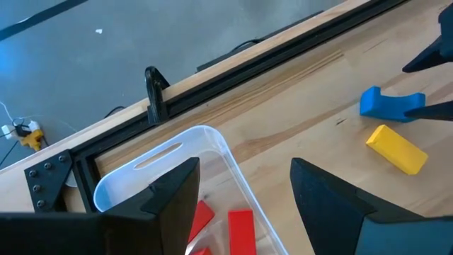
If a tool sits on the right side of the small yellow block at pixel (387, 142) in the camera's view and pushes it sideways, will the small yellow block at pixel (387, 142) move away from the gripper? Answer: no
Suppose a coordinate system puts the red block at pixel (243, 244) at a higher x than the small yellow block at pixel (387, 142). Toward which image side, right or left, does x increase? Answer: left
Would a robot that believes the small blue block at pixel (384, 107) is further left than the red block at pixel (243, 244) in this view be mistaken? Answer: yes
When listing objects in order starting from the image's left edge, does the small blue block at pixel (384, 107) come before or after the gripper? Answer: after
